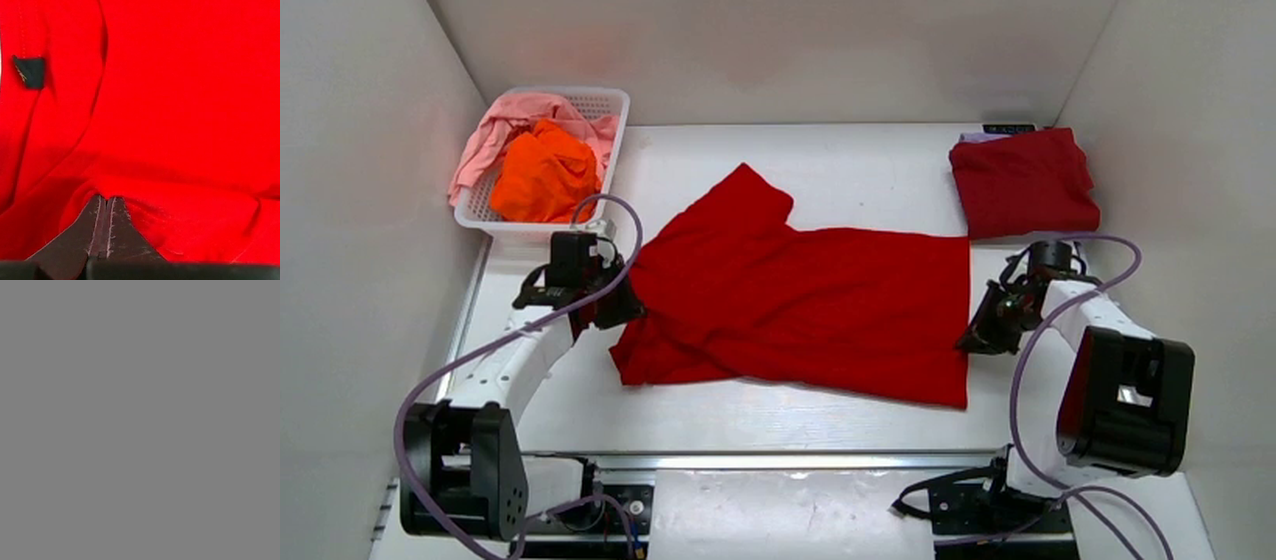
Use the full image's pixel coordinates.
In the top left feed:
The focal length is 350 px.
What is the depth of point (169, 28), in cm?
20.9
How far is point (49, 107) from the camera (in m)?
0.194
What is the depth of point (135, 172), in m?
0.228
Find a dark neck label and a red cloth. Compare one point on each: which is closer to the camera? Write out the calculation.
Dark neck label: pixel (28, 71), depth ~ 18.1 cm
Red cloth: pixel (216, 82), depth ~ 23.0 cm
Comparison: 18.1 < 23.0
Closer: dark neck label
